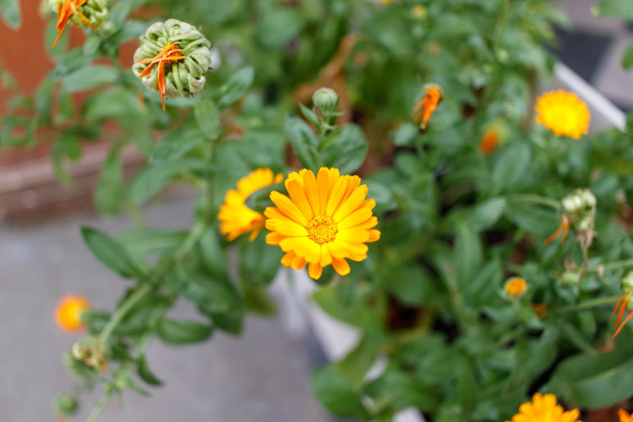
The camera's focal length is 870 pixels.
How wide does the hand have to open to take the green stem near [587, 305]?
about 4 mm
Is it the calendula flower near [322, 221] or the green stem near [587, 305] that's closer to the camera?
the calendula flower
Give me the width of the calendula flower near [322, 221], please.
about 45 mm
